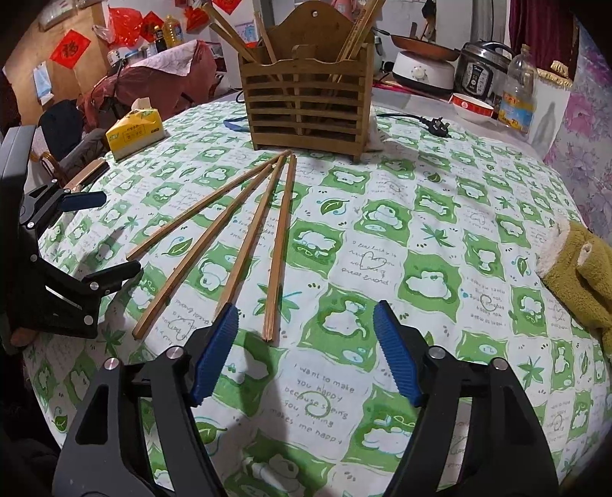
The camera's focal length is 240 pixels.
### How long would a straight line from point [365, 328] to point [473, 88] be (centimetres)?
83 cm

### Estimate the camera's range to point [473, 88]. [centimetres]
48 cm

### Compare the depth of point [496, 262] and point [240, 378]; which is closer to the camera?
point [240, 378]

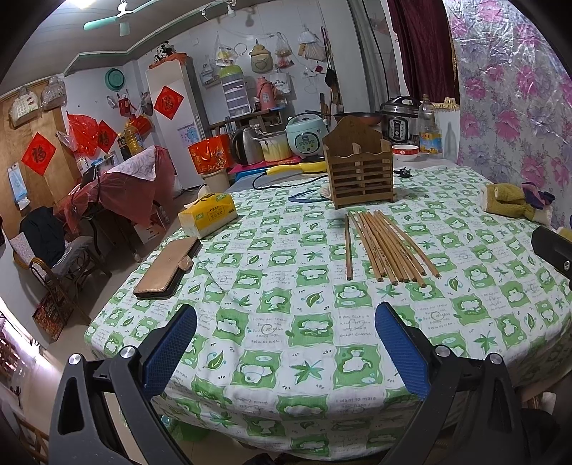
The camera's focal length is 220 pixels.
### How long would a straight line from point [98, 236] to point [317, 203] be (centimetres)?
222 cm

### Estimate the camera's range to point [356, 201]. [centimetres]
47 cm

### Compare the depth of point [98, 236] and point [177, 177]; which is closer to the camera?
point [98, 236]

